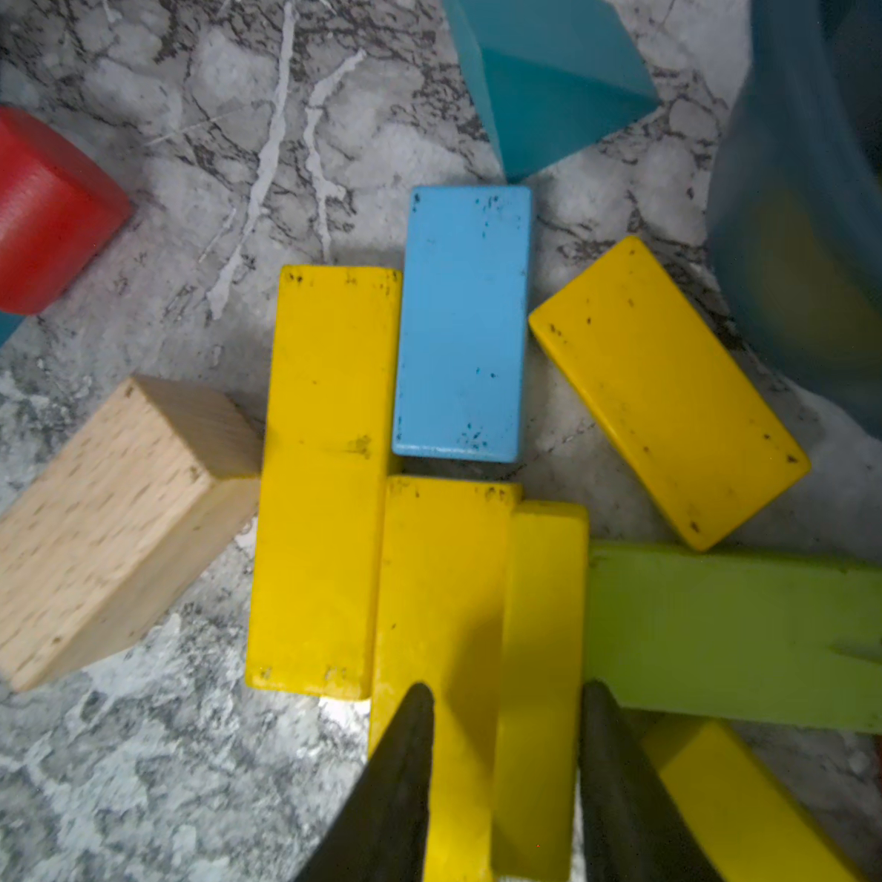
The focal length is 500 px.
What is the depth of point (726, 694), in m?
0.100
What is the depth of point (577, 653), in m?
0.092
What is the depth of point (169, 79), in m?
0.142
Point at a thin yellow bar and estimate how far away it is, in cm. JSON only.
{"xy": [540, 617], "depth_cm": 9.3}
